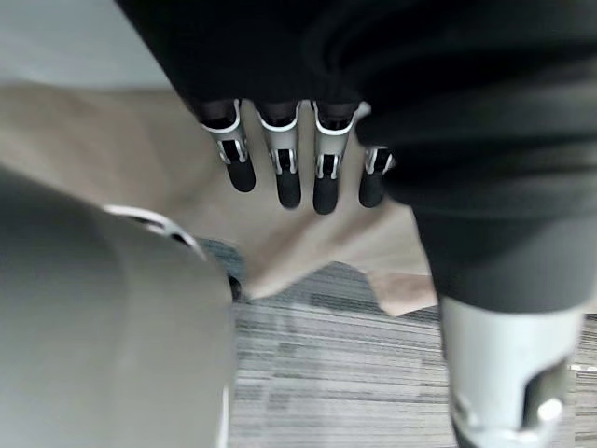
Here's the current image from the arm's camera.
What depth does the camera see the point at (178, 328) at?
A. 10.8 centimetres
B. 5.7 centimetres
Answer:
A
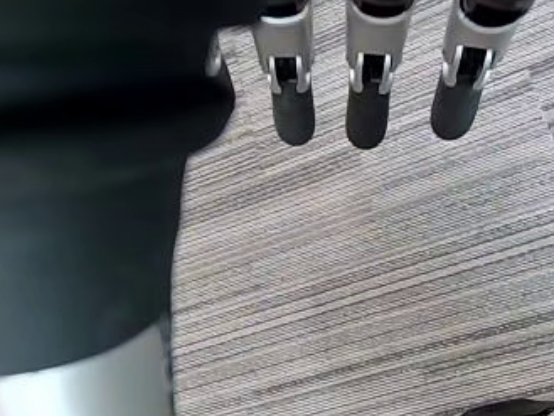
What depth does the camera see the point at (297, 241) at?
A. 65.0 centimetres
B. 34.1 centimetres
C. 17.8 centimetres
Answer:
A
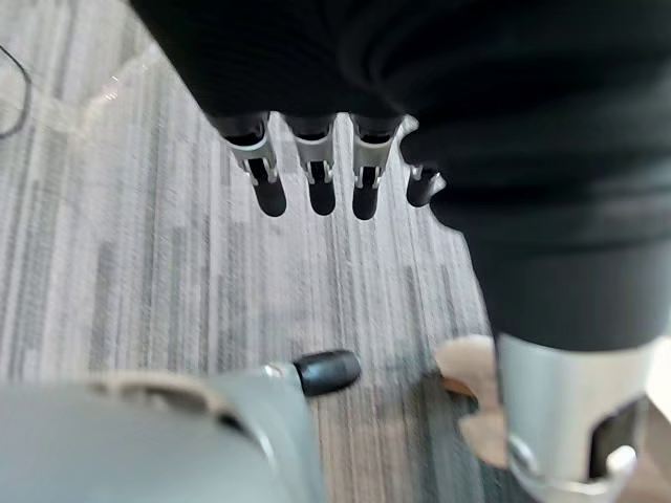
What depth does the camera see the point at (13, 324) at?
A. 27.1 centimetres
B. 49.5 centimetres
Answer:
B
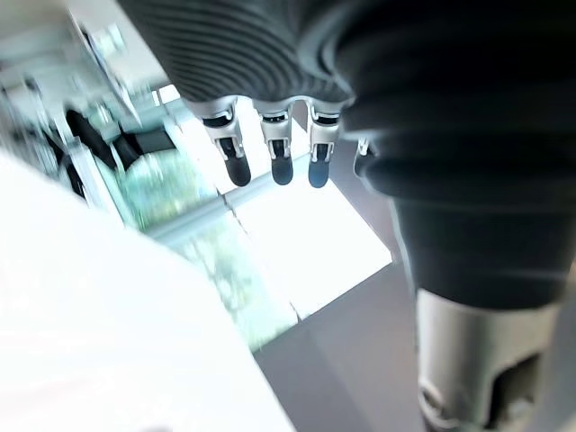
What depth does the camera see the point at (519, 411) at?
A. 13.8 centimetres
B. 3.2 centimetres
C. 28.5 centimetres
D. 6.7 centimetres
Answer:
D
